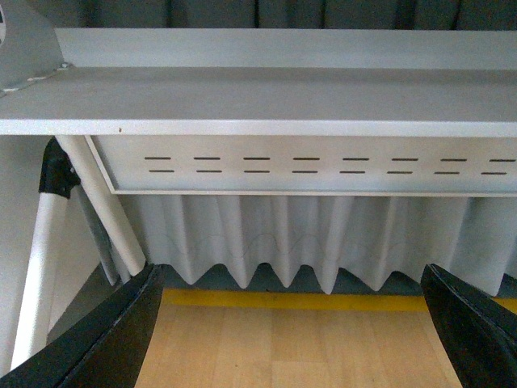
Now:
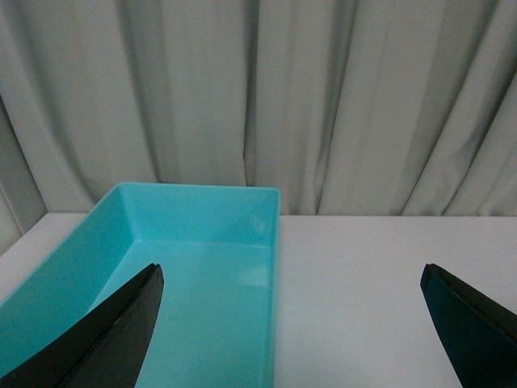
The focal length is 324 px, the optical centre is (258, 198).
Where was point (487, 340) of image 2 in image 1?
on the gripper
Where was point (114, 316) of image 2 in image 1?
on the gripper
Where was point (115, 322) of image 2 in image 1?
on the gripper
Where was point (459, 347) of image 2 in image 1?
on the gripper
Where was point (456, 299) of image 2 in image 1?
on the gripper
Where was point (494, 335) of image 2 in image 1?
on the gripper
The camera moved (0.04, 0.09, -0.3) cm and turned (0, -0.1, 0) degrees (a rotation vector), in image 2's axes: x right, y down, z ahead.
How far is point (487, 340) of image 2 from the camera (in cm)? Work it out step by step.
Match in image 1: it moves with the camera, so can't triangulate
Depth ≈ 7.6 cm
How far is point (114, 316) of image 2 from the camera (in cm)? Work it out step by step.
Match in image 1: it moves with the camera, so can't triangulate
Depth ≈ 7.4 cm
